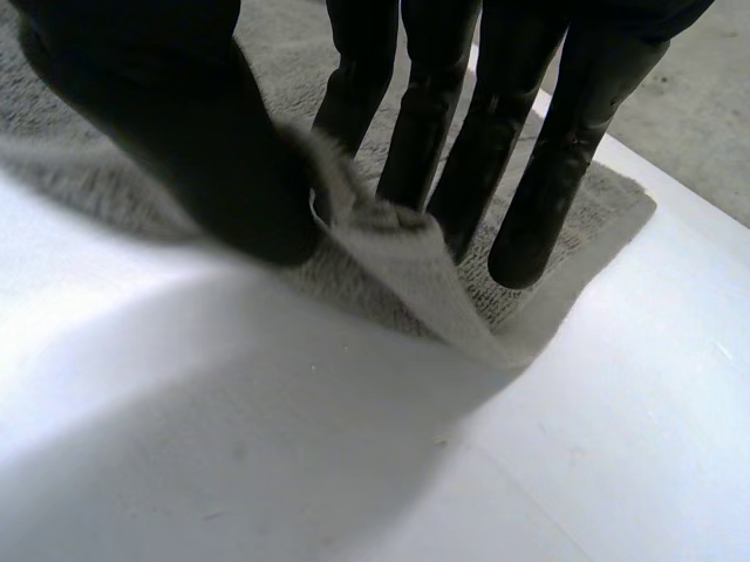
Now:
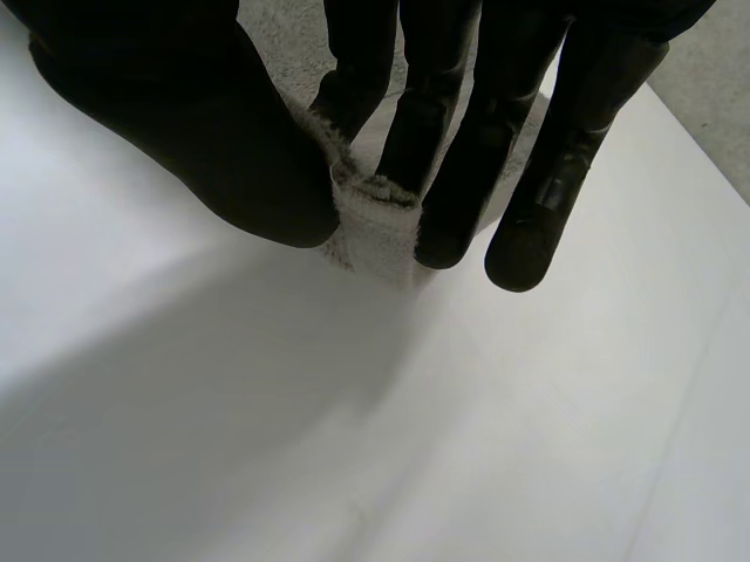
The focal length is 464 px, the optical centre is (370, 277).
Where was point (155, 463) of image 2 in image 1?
out of view
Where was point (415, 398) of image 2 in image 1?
out of view
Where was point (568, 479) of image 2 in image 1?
out of view
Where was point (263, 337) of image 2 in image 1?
out of view
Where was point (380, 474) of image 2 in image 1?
out of view
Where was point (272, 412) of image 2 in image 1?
out of view
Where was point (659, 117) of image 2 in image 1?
[719, 220]
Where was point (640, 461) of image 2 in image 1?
out of view
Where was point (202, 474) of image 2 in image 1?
out of view
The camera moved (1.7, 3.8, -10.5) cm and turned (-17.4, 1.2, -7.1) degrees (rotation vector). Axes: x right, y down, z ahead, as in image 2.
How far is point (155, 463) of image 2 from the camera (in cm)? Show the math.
Same point in image 1: out of view, so can't triangulate
Estimated depth ~ 16.2 cm
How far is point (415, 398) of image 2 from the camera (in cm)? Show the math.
Same point in image 1: out of view, so can't triangulate
Estimated depth ~ 21.3 cm
